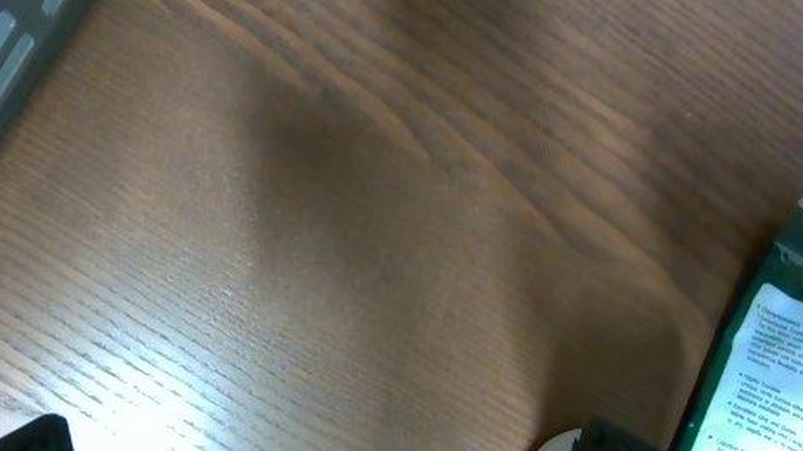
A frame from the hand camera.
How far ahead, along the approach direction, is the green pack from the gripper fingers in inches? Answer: The green pack: 5.1 in.
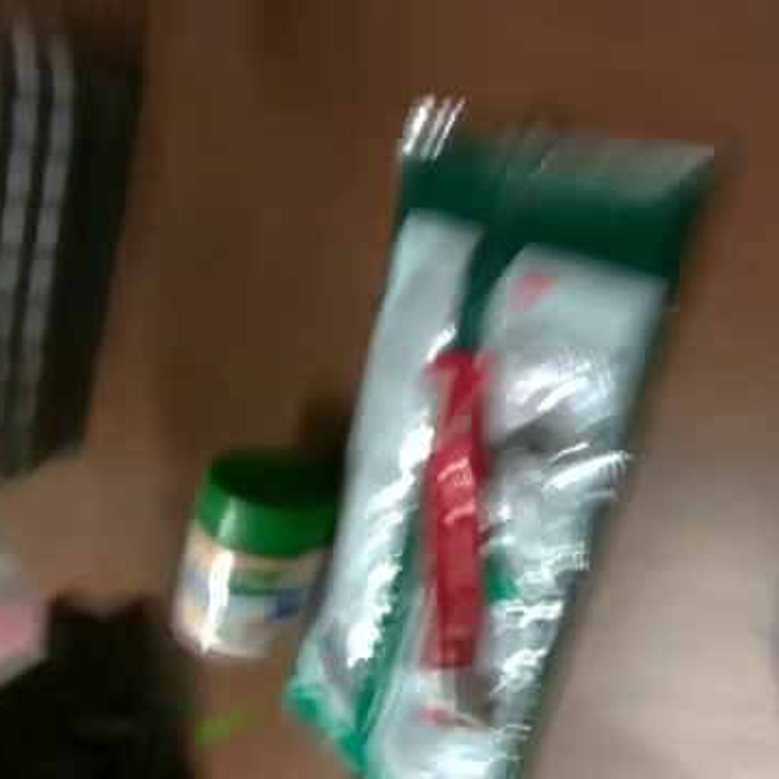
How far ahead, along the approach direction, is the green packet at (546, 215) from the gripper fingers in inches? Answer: The green packet: 7.5 in.
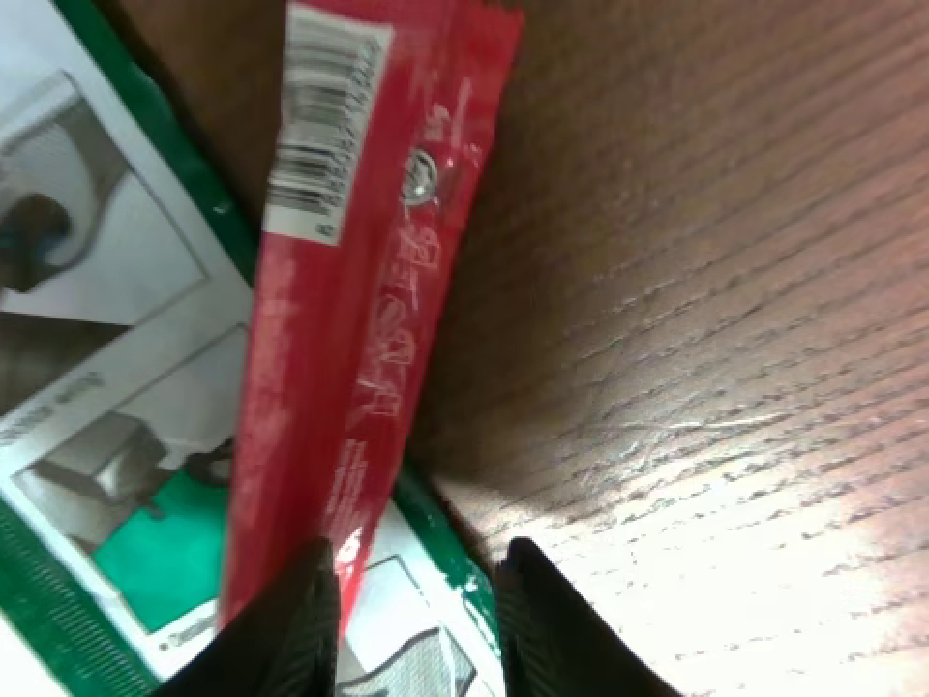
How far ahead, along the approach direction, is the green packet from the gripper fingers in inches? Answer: The green packet: 1.1 in.
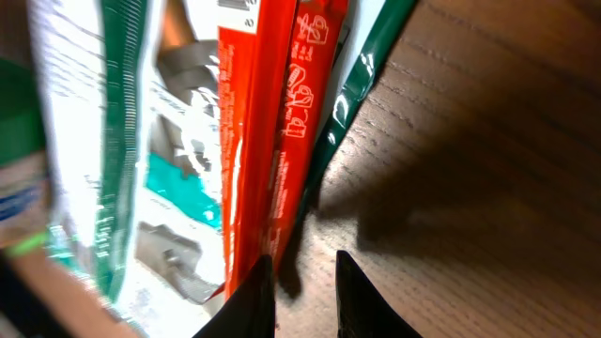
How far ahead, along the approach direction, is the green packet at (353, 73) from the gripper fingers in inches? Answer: The green packet at (353, 73): 0.2 in.
